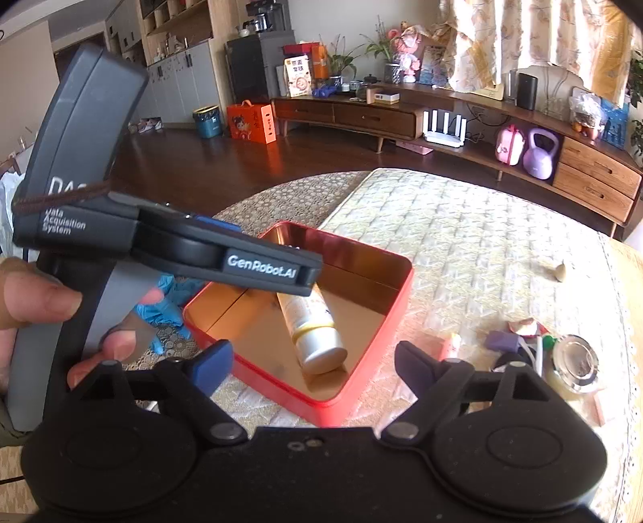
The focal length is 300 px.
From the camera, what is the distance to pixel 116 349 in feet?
0.425

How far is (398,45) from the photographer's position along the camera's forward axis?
1.410m

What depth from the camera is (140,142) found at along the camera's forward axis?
3.162 meters

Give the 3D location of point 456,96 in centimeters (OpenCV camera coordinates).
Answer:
(77.9, -98.7, 131.1)

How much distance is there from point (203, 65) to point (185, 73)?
41.2 cm

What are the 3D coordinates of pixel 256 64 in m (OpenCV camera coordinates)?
(-0.463, -1.631, 1.878)

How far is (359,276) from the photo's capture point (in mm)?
371

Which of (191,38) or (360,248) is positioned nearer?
(360,248)

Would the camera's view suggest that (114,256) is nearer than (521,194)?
Yes

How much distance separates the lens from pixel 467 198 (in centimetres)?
49.2

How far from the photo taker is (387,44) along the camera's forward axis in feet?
4.739

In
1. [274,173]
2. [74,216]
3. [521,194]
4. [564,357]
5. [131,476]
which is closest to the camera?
[131,476]

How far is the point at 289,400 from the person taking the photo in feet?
0.766

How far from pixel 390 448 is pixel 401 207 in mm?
477

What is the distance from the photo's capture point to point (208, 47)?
2.015 meters

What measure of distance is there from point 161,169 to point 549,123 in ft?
9.022

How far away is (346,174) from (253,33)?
7.151ft

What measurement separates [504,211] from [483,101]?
1.265 metres

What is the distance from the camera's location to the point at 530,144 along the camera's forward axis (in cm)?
116.3

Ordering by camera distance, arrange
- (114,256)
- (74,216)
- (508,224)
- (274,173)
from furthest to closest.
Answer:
1. (274,173)
2. (508,224)
3. (114,256)
4. (74,216)

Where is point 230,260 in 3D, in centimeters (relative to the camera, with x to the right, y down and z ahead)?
(-3.4, -0.6, 11.8)

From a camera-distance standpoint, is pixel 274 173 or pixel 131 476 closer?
pixel 131 476
